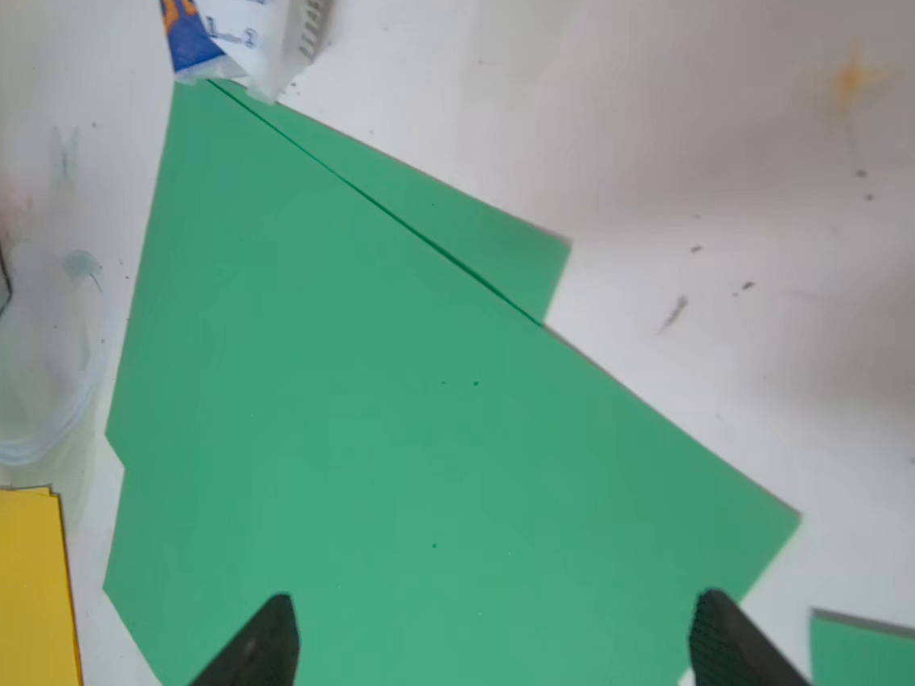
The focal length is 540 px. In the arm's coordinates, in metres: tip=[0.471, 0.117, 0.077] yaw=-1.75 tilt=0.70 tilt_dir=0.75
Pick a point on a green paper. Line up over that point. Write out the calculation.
Green paper: at (517, 257)
Spot straight below the gripper: (635, 485)
Offset right in the image: about -0.039 m
Offset up in the image: about 0.060 m
Image right, in the arm's axes = (cos(yaw), sin(yaw)) = (cos(-1.75), sin(-1.75)) = (-0.178, -0.984)
Image up, in the arm's axes = (-sin(yaw), cos(yaw)) = (0.984, -0.178)
Move = offset right * image right + offset up * image up = -0.039 * (-0.178, -0.984) + 0.060 * (0.984, -0.178) = (0.066, 0.028) m
New position = tip + move = (0.471, 0.117) + (0.066, 0.028) = (0.537, 0.145) m
Distance to move = sqrt(0.066^2 + 0.028^2) = 0.072 m
Lined up already (within 0.02 m)? 0.072 >= 0.02, so no
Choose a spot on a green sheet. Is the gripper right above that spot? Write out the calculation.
Green sheet: at (377, 455)
Spot straight below the gripper: (635, 485)
Offset right in the image: about -0.102 m
Offset up in the image: about -0.010 m (measured parallel to the ground, though from here the point appears above the landing spot)
Image right, in the arm's axes = (cos(yaw), sin(yaw)) = (cos(-1.75), sin(-1.75)) = (-0.178, -0.984)
Image up, in the arm's axes = (-sin(yaw), cos(yaw)) = (0.984, -0.178)
Move = offset right * image right + offset up * image up = -0.102 * (-0.178, -0.984) + (-0.010) * (0.984, -0.178) = (0.008, 0.102) m
New position = tip + move = (0.471, 0.117) + (0.008, 0.102) = (0.479, 0.219) m
Distance to move = sqrt(0.008^2 + 0.102^2) = 0.102 m
Lined up (within 0.02 m)? 0.102 >= 0.02, so no
